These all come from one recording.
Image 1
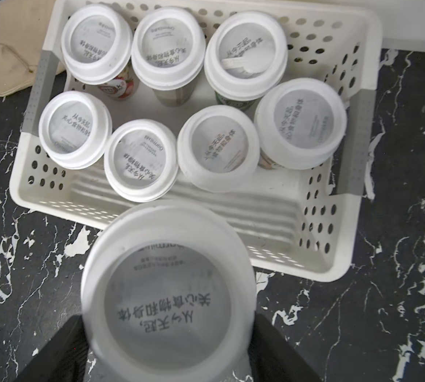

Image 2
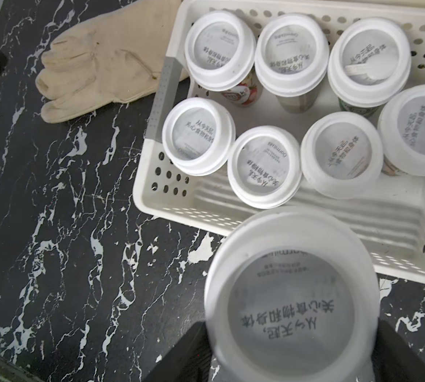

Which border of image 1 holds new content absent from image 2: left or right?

right

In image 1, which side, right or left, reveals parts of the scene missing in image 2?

right

